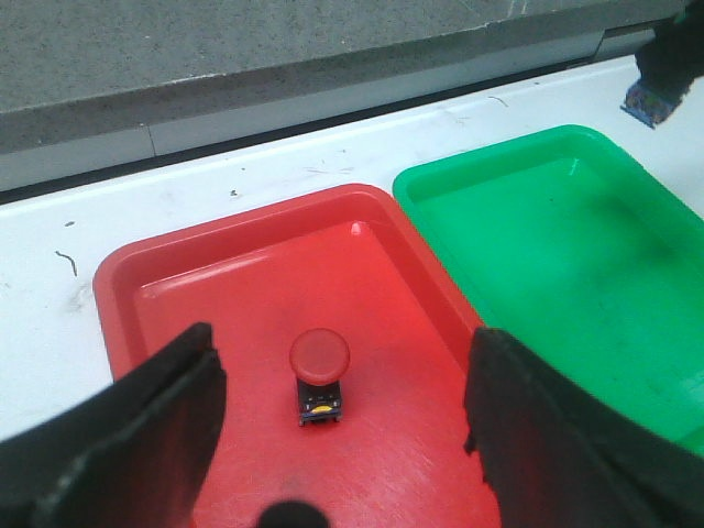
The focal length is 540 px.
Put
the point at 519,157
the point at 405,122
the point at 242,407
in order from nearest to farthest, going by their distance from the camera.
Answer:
the point at 242,407
the point at 519,157
the point at 405,122

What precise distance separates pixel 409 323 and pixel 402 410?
7.5 centimetres

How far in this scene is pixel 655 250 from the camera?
520 mm

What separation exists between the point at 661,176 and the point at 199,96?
49.3 centimetres

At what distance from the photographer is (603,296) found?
1.573ft

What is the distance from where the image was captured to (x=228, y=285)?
0.458 m

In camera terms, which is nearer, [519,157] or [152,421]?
[152,421]

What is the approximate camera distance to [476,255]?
1.642 feet

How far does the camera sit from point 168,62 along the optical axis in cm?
50.3

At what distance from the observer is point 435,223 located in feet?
1.714

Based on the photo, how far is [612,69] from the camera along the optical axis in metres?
0.735

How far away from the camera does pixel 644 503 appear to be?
0.212 feet

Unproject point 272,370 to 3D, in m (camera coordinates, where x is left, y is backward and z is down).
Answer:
(0.061, -0.409, 0.099)

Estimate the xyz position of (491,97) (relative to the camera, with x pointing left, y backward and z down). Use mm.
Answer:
(-172, -674, -177)

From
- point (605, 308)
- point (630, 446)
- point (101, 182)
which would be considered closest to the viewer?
point (630, 446)

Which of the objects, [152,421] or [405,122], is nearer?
[152,421]

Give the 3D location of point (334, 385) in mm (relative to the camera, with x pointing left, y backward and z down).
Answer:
(12, -362, 98)

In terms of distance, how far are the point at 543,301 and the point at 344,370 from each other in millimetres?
220

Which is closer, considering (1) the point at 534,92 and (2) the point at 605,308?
(2) the point at 605,308

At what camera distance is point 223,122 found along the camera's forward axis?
1.809 ft

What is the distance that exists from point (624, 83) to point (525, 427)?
29.34 inches

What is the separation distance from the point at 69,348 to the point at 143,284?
7.1 cm

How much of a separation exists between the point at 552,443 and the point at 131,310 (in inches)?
15.81
